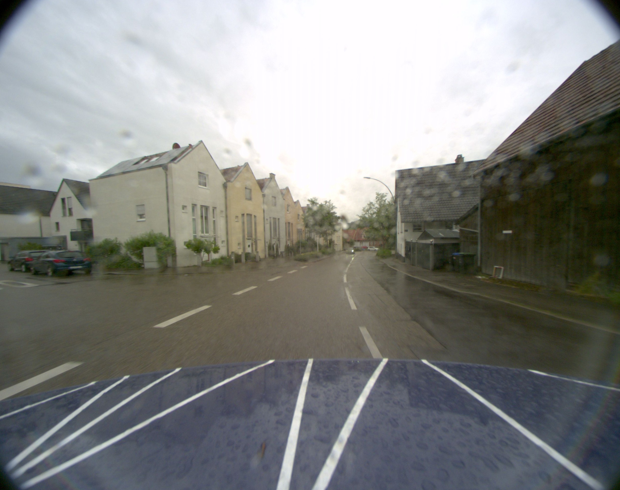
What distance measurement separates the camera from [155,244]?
48.6 feet

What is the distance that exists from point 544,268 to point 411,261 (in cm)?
976

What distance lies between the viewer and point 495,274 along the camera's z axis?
9.82 meters

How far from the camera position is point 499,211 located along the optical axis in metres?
9.61

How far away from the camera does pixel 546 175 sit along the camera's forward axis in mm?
7491

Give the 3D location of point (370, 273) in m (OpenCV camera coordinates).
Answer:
(3.80, 1.81, 13.79)

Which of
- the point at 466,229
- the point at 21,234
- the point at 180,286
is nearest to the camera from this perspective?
the point at 180,286

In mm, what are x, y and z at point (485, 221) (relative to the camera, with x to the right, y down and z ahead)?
(8421, -1094, 10531)

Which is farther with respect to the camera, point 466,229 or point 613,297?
point 466,229

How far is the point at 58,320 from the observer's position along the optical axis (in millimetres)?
5536

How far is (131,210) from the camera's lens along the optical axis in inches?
692

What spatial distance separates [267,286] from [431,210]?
52.3ft

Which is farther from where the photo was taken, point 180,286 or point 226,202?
point 226,202

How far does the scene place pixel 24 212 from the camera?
2832 cm

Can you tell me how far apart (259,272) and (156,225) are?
29.8 feet

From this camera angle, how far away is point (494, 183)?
9943 millimetres

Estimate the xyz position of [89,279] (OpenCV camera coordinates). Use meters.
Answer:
(-12.09, 1.91, 12.16)

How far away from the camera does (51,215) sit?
30.3 meters

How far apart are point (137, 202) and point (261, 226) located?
1122 centimetres

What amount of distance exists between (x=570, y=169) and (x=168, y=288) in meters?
14.8

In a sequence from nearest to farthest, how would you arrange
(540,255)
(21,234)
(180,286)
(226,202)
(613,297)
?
(613,297) < (540,255) < (180,286) < (226,202) < (21,234)

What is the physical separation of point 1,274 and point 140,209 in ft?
28.9

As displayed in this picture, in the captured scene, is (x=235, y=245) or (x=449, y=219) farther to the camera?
(x=235, y=245)
